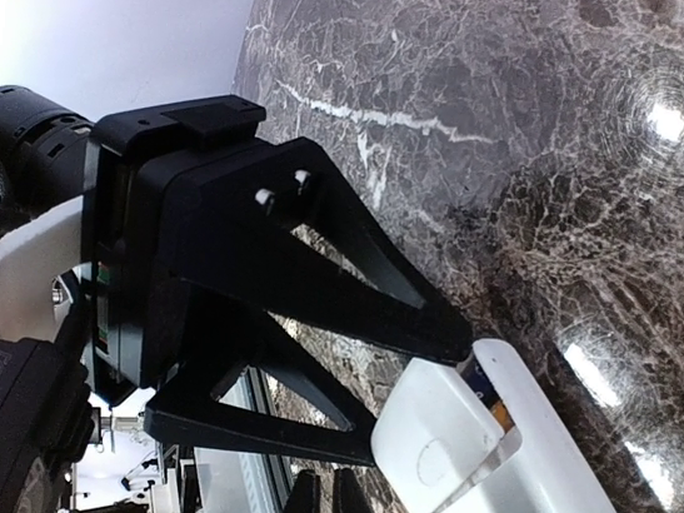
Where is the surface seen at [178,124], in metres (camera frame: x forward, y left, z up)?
(0.095, 0.039, 0.032)

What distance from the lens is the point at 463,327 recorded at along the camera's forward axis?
110 mm

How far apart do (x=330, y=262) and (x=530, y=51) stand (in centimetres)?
8.6

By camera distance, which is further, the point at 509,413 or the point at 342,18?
the point at 342,18

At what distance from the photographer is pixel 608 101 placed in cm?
8.7

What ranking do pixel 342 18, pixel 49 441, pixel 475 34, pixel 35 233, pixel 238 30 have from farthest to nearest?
pixel 238 30, pixel 342 18, pixel 475 34, pixel 35 233, pixel 49 441

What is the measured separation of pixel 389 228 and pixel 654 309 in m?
0.114

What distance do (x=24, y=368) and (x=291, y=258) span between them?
0.193ft

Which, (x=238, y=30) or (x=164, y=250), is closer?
(x=164, y=250)

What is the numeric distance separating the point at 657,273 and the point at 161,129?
115 mm

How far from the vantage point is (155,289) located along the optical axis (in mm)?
96

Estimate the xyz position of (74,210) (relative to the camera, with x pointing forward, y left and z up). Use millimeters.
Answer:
(91, 66, 12)

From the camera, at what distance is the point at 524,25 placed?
0.110m

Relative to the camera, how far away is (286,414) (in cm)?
27.7

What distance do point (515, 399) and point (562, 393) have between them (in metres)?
0.014

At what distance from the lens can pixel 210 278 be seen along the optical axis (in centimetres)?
8.9

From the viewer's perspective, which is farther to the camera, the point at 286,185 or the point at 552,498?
the point at 286,185

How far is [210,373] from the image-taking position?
0.133m

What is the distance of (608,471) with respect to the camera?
7.8 centimetres

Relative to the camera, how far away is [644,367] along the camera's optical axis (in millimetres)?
75

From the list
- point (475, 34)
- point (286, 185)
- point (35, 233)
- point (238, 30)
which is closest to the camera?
point (35, 233)

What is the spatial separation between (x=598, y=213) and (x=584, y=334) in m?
0.029

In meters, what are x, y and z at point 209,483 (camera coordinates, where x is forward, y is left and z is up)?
(0.562, 0.198, -0.342)
